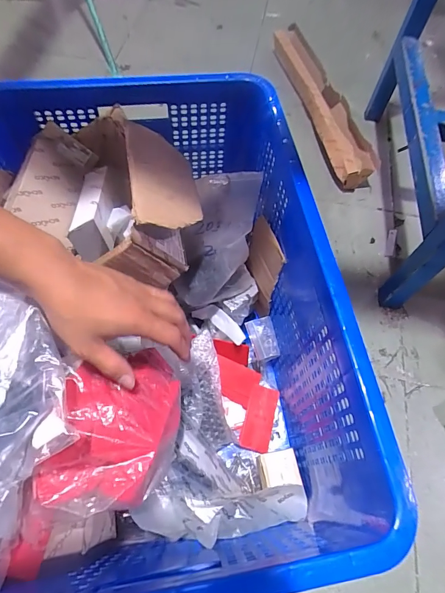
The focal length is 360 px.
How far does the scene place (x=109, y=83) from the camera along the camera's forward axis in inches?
19.85

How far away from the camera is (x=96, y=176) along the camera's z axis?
1.745 feet

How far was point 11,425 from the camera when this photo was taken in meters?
0.311

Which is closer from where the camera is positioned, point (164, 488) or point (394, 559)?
point (394, 559)

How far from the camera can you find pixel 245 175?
0.571 m

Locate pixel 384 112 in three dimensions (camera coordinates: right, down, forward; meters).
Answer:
(0.432, -0.488, 0.949)

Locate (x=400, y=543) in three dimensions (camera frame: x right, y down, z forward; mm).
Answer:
(133, 185, 267)

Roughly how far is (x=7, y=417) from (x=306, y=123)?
3.285ft

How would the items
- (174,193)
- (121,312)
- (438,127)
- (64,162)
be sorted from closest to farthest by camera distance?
(121,312) < (174,193) < (64,162) < (438,127)

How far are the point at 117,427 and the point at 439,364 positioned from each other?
0.595 metres

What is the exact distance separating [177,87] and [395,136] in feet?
2.261

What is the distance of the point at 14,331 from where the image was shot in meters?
0.346

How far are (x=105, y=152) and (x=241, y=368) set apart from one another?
0.418m

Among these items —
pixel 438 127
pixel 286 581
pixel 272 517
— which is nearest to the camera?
pixel 286 581

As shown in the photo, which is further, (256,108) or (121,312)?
(256,108)

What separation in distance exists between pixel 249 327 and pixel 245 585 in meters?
0.389

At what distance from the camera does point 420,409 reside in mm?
627

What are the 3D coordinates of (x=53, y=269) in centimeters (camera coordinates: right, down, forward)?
(-15.9, -2.6, 33.6)

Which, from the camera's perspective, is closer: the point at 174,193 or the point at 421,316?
the point at 174,193

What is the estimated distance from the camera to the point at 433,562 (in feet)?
1.709

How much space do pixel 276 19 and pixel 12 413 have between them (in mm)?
1426

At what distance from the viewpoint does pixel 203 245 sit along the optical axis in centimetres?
54.9

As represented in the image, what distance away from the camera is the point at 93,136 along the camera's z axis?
552 millimetres
